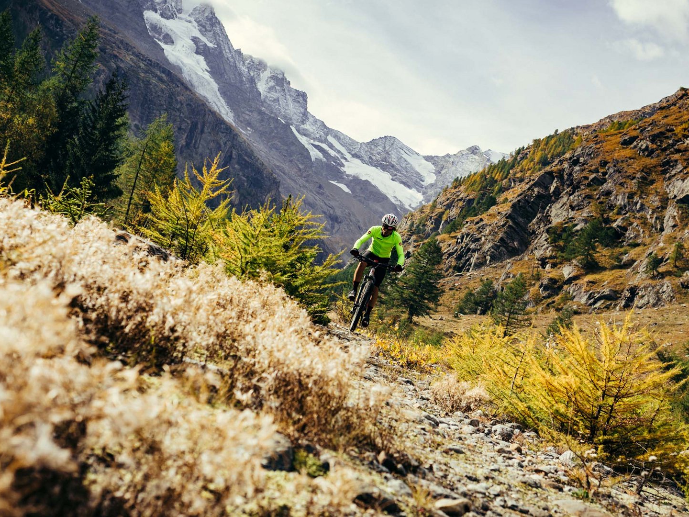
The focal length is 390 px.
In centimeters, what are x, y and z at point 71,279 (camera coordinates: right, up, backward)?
(-228, -17, -322)

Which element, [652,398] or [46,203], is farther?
[46,203]

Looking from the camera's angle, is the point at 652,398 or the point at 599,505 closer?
the point at 599,505

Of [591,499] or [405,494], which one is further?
[591,499]

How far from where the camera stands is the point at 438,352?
596 inches

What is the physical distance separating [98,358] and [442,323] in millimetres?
62401

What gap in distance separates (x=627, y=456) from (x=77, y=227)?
8489 mm

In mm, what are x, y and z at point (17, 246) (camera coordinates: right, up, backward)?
(-2712, 100, -3194)

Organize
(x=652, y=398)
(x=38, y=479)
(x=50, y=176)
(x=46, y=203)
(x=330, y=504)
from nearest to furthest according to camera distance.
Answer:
(x=38, y=479) < (x=330, y=504) < (x=652, y=398) < (x=46, y=203) < (x=50, y=176)

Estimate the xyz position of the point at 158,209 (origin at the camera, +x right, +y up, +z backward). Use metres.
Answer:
(-5.66, 1.49, -11.70)

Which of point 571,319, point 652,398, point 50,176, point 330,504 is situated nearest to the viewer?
point 330,504

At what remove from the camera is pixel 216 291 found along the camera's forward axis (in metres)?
4.36

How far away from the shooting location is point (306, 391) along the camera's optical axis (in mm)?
3446

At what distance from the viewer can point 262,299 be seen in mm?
5442

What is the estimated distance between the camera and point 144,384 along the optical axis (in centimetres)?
285

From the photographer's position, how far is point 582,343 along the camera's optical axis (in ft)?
19.9

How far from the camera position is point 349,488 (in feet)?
7.31

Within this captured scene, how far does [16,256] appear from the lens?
2.90 meters

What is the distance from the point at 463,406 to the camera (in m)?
7.48

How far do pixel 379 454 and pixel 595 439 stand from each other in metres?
4.70

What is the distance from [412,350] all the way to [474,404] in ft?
16.1

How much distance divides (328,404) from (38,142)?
53.4 meters

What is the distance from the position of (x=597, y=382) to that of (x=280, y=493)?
5600 mm
